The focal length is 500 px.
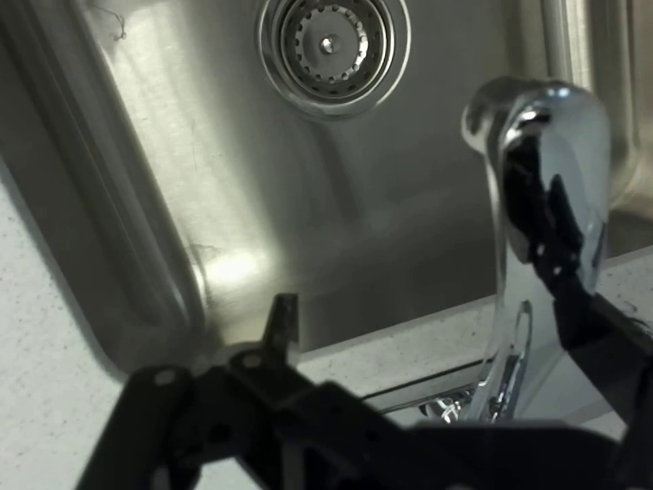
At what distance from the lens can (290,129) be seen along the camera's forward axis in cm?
39.7

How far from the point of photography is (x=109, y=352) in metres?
0.282

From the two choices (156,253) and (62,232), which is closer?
(62,232)

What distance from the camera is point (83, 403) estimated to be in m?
0.276

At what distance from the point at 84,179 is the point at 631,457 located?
35.2 cm

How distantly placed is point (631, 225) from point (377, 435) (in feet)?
1.131

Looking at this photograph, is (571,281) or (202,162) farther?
(202,162)

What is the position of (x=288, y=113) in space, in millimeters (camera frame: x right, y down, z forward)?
(-30, -103, 393)

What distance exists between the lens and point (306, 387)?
3.91 inches

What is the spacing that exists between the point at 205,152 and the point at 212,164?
0.034 ft

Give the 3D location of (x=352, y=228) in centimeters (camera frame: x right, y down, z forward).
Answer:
(2.2, -1.4, 42.2)

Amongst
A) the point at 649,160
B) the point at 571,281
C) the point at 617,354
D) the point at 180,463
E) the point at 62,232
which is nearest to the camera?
the point at 180,463

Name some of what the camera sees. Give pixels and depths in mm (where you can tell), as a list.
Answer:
- spout [543,116]
- round drain [331,43]: 393 mm

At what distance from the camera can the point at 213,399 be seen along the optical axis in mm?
112

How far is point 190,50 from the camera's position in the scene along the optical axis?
1.205 feet

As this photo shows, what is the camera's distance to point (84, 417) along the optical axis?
0.915 feet

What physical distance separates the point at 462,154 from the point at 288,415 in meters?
0.360

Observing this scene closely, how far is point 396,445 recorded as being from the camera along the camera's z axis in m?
0.082
